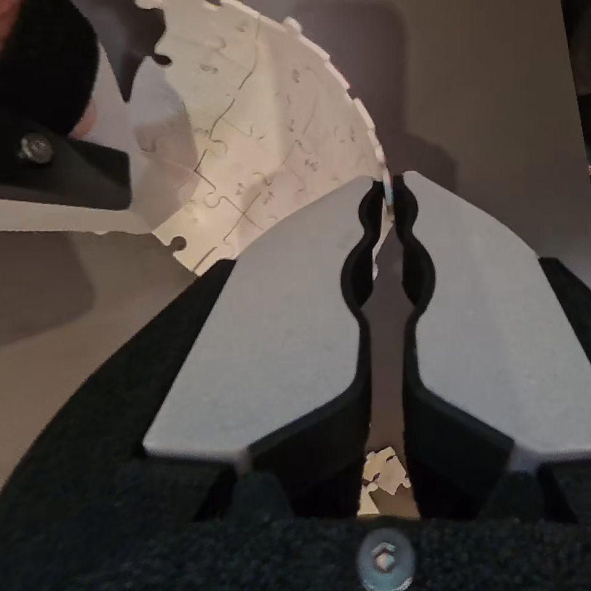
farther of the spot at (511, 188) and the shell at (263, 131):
the spot at (511, 188)
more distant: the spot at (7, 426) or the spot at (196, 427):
the spot at (7, 426)
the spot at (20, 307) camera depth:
20 centimeters
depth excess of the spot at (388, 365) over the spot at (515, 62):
6 centimeters
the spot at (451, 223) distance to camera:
10 centimeters
